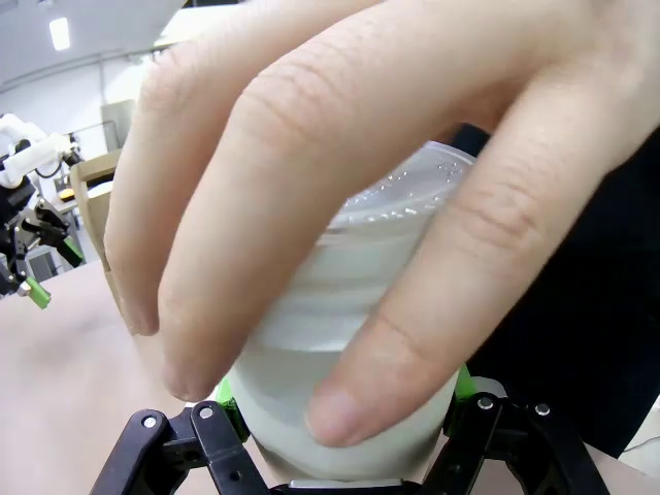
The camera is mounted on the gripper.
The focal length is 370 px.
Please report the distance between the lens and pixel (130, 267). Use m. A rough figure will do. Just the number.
0.08

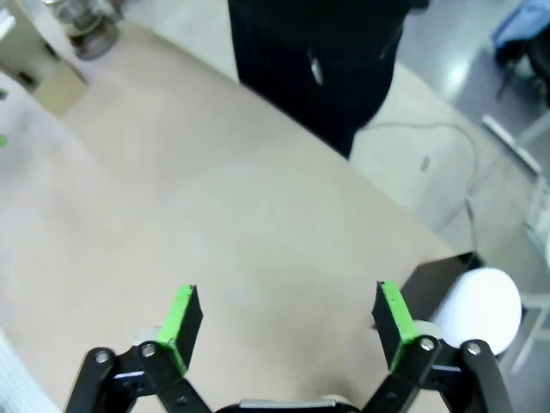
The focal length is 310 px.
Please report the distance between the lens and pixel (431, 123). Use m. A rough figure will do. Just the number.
1.46

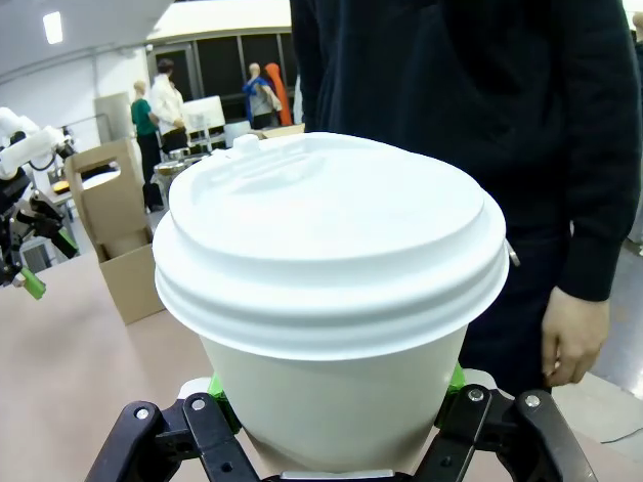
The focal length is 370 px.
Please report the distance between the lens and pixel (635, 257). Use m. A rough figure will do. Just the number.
2.02

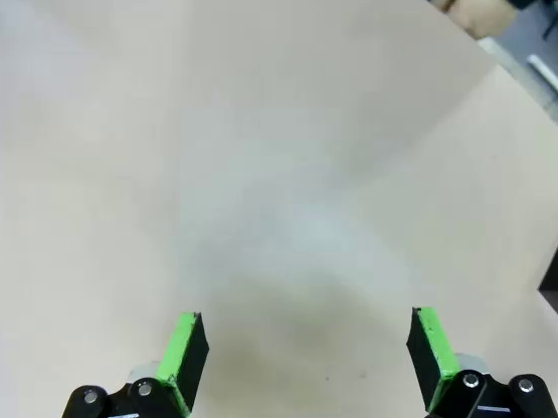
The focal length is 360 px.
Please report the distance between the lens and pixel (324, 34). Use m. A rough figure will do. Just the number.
0.28

